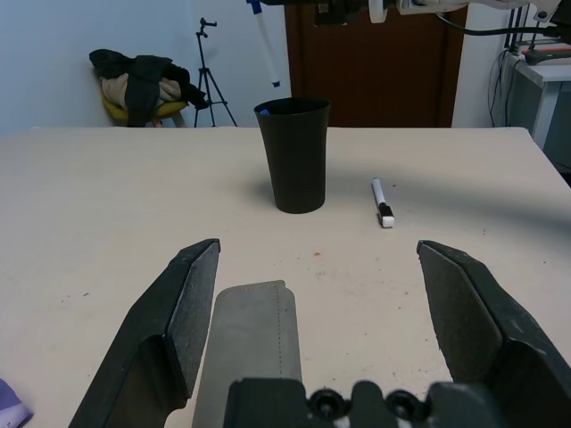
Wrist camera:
### Distance of the surface at (155, 40) from the lens?
A: 348.4 cm
B: 651.6 cm
C: 1218.5 cm
D: 186.3 cm
D

### Can you estimate how far the surface at (101, 232) is from the surface at (8, 260)?
A: 9.4 cm
B: 5.0 cm
A

### Work out how far the surface at (165, 251) is from the camera's viewpoint.
A: 23.2 cm
B: 35.7 cm
B

### Give me the depth of the surface at (228, 276).
A: 31.1 cm
B: 12.2 cm
C: 19.5 cm
D: 7.6 cm
A

### If I'm looking through this camera, how far away is the surface at (566, 253)?
A: 15.2 cm
B: 28.8 cm
B

### Along the viewing direction, how far away is the surface at (8, 260)?
A: 37.0 cm
B: 18.9 cm
C: 72.5 cm
D: 142.1 cm
A

